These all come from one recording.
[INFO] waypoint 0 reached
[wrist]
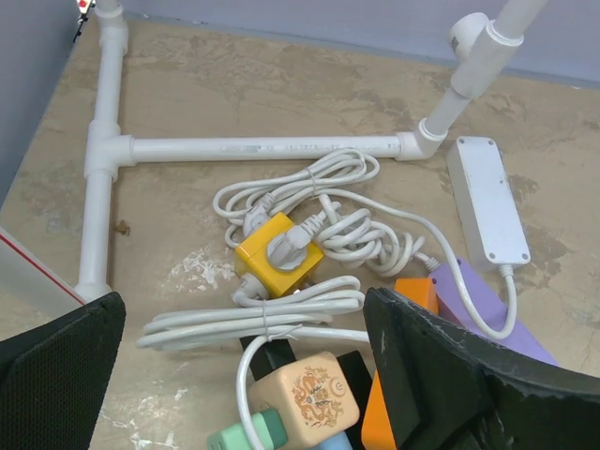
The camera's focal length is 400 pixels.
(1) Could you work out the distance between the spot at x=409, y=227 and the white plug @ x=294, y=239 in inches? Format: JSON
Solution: {"estimate_in": 7.0}
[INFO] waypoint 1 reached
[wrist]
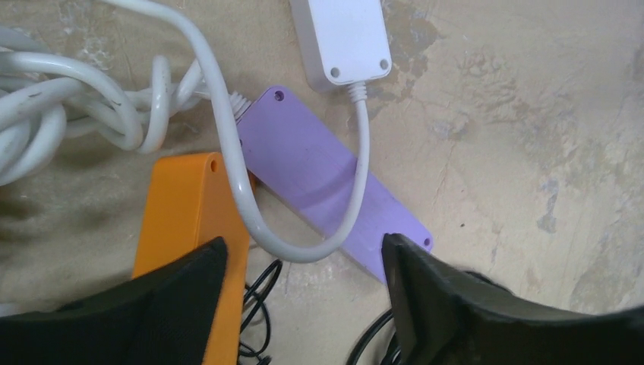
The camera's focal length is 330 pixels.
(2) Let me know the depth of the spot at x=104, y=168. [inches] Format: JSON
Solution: {"estimate_in": 7.0}
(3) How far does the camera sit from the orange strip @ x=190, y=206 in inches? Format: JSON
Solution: {"estimate_in": 5.7}
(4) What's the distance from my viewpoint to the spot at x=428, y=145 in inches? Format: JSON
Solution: {"estimate_in": 10.6}
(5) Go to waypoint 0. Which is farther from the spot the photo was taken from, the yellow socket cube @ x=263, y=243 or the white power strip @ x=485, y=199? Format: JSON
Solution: {"estimate": "white power strip"}
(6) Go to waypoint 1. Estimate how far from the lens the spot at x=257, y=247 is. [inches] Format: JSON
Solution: {"estimate_in": 8.5}
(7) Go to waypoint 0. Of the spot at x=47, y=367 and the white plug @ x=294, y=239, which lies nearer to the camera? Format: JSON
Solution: {"estimate": "spot at x=47, y=367"}
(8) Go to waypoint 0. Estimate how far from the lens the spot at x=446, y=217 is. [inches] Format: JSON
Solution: {"estimate_in": 18.6}
